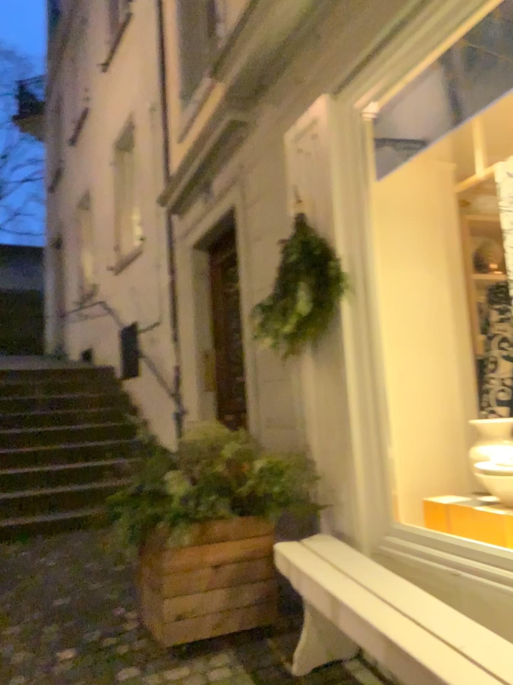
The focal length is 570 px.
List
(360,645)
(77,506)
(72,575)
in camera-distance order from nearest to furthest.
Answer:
(360,645)
(72,575)
(77,506)

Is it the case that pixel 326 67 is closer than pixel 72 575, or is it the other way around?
pixel 326 67

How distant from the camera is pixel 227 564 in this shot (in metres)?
2.50

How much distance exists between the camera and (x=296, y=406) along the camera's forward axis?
120 inches

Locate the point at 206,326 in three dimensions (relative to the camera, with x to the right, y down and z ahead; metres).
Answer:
(-0.41, -0.07, 4.72)

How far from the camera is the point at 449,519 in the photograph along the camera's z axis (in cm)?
218

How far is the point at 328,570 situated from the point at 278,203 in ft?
6.37

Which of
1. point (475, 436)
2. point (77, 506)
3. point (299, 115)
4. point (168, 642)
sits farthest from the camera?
point (77, 506)

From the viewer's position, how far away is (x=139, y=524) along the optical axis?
2.55m

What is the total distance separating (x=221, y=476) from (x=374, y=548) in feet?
2.37

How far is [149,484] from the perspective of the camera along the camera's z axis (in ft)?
8.45

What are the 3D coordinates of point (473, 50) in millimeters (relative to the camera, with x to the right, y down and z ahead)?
(778, -1015, 2049)

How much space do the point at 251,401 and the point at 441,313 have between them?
138cm

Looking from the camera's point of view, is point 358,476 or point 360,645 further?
point 358,476

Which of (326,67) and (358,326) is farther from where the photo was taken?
(326,67)

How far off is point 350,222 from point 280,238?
0.68m

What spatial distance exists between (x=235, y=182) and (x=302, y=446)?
1878 millimetres

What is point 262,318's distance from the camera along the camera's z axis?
8.63 ft

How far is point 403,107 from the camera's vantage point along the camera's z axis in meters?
2.41

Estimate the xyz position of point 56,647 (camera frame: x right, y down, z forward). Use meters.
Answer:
(-0.89, 1.39, 2.56)

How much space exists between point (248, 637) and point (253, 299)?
182 centimetres

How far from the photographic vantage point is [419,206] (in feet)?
8.89

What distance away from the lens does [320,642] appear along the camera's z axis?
2.33m
